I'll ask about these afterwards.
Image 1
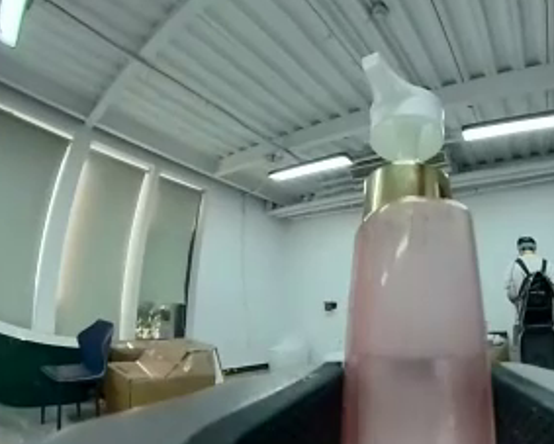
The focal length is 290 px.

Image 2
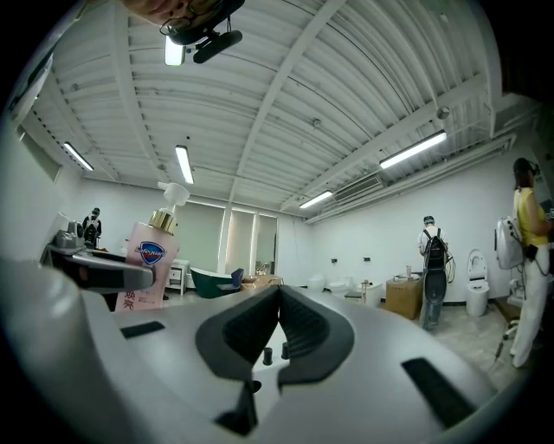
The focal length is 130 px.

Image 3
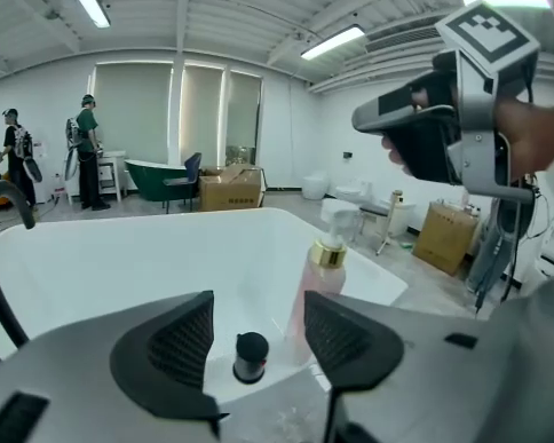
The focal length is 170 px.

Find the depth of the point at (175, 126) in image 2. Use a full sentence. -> The point at (175, 126) in image 2 sits 1.51 m from the camera.
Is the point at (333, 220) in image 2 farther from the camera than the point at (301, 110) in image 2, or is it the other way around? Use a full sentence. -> Of the pair the point at (333, 220) in image 2 and the point at (301, 110) in image 2, the one farther out is the point at (333, 220) in image 2.
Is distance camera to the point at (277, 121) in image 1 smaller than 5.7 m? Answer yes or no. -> yes
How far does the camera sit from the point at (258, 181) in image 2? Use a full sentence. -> The depth of the point at (258, 181) in image 2 is 3.02 m.
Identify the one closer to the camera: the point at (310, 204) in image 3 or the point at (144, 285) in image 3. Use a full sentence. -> In the depth comparison of the point at (310, 204) in image 3 and the point at (144, 285) in image 3, the closer one is the point at (144, 285) in image 3.
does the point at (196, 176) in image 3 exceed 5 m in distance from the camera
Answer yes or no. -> no
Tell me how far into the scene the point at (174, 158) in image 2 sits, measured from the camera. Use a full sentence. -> Measured from the camera, the point at (174, 158) in image 2 is 2.21 m away.
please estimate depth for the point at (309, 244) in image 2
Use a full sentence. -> The estimated depth of the point at (309, 244) in image 2 from the camera is 5.18 m.
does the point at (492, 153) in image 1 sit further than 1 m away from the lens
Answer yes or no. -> yes
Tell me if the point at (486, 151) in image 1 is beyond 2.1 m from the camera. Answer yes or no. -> yes
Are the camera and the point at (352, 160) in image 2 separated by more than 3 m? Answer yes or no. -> no
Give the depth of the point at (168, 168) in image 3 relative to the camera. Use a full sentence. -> The point at (168, 168) in image 3 sits 2.34 m from the camera.
